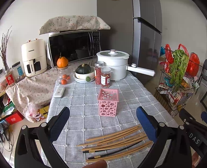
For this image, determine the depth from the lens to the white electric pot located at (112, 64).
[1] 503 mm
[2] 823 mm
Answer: [1]
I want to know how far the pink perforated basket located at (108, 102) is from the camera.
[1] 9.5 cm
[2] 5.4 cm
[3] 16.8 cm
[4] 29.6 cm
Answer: [4]
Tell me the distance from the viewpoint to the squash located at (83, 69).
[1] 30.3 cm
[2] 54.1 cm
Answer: [2]
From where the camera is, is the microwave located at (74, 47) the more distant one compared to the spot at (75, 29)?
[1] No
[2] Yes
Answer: [2]
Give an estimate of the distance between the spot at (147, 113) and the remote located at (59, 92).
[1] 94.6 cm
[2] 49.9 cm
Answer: [2]
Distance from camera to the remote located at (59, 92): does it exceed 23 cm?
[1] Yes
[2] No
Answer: [1]
